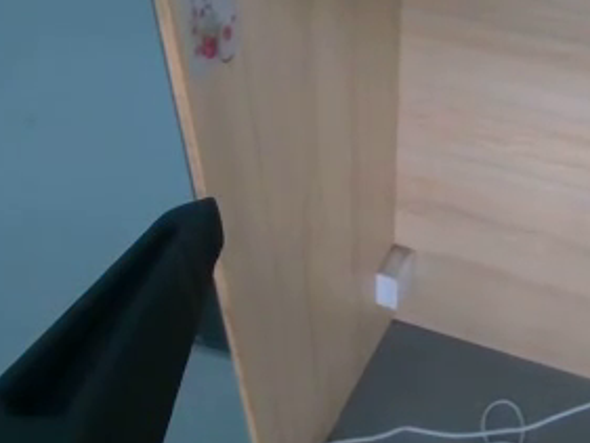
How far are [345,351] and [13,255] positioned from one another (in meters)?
0.884

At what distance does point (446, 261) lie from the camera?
46.31 inches

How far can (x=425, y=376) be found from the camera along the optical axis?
125.4 centimetres

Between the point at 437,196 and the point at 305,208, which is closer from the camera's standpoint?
the point at 305,208

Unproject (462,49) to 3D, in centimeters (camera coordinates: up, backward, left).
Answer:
(23.3, -91.7, -22.7)

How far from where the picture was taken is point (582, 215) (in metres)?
0.993

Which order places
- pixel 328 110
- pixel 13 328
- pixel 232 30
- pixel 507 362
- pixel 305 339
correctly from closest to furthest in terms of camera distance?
1. pixel 232 30
2. pixel 328 110
3. pixel 305 339
4. pixel 507 362
5. pixel 13 328

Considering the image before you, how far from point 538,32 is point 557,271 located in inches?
16.43

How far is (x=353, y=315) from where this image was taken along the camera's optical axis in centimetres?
112.2

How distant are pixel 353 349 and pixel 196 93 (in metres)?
0.714

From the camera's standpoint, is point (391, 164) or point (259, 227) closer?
point (259, 227)

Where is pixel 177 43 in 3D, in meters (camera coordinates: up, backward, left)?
(0.127, -0.527, 0.080)

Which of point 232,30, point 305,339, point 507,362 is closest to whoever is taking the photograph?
point 232,30

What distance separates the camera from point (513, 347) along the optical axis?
1249 mm

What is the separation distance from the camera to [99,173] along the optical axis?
5.899ft

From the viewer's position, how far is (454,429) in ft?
3.850

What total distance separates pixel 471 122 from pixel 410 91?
0.099 m

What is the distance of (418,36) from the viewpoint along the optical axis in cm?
93.5

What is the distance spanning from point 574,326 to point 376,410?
38.3 centimetres

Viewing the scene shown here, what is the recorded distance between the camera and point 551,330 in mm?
1176

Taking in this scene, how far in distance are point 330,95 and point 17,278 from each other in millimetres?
1071

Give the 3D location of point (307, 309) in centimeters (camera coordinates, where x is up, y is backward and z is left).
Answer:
(-11.7, -92.6, -2.1)
